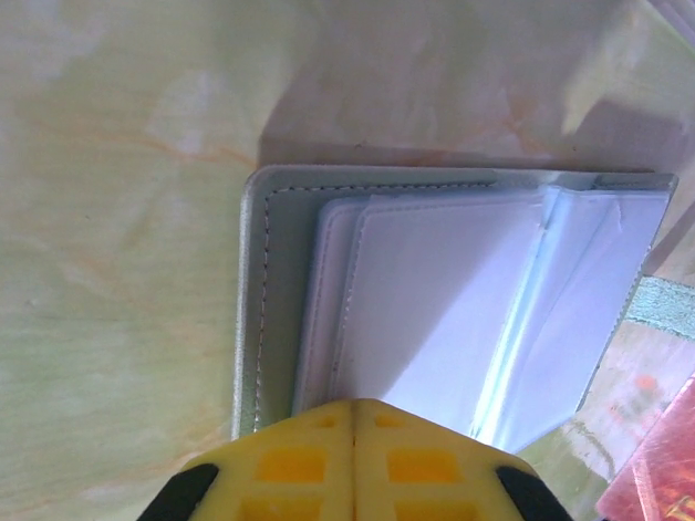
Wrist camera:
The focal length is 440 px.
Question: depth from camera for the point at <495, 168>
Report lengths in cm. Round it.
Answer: 10 cm

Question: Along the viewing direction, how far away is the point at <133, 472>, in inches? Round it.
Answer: 3 in

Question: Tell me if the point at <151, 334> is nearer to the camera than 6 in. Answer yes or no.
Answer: Yes

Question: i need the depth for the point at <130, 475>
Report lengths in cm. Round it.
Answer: 8 cm

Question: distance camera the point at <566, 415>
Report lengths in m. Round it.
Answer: 0.17 m

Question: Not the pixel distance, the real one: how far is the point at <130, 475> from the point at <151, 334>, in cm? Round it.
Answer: 3 cm

